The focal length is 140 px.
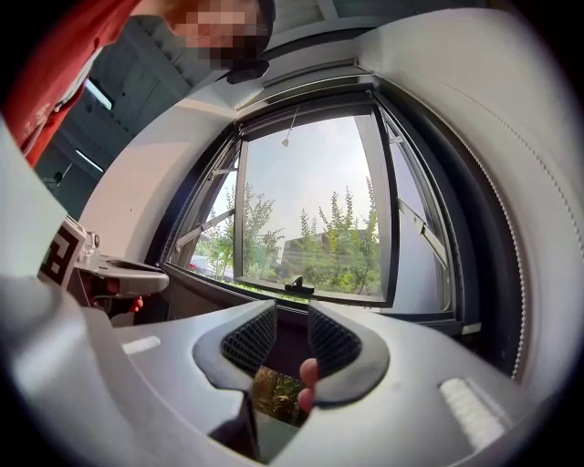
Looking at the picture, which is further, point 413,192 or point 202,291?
point 413,192

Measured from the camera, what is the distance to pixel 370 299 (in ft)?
1.37

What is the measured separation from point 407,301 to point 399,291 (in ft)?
0.15

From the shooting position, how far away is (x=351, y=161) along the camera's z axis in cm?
47.1

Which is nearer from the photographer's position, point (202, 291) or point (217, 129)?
point (202, 291)

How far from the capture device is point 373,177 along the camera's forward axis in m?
0.44

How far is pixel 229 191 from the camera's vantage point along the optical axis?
2.063 feet

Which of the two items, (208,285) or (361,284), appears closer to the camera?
(208,285)

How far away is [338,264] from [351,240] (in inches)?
4.13

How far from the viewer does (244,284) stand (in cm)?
62.0

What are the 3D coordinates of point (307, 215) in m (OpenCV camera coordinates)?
(0.062, -0.076, 0.542)

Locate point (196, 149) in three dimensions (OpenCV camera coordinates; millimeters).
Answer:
(-388, -352, 446)

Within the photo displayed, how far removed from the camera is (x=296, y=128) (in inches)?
22.01

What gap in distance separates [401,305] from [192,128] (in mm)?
1019

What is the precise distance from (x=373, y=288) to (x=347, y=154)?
51.9 centimetres

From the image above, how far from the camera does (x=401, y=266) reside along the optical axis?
361 mm

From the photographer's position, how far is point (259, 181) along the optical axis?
62.7cm

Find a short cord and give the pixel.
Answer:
[290, 132]
